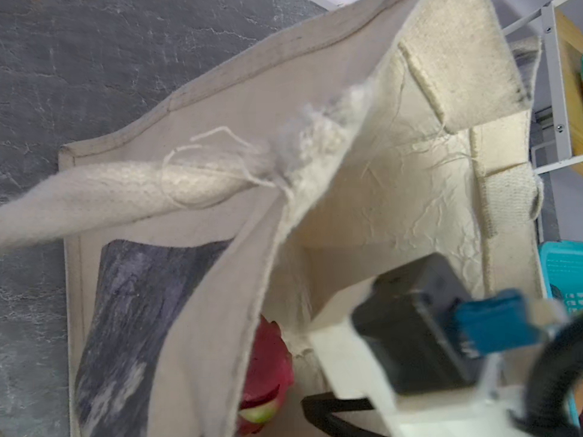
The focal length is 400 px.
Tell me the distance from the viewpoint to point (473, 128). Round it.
0.26 meters.
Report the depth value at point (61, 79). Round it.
Close to 0.33 meters.
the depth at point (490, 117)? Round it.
0.25 meters or so.
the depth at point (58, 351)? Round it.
Roughly 0.28 meters.
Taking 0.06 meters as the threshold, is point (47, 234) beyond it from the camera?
yep
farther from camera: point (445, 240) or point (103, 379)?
Point (445, 240) lies farther out.
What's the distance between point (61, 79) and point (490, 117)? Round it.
I get 0.33 meters.
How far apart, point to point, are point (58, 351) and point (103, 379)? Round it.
Approximately 0.17 meters.
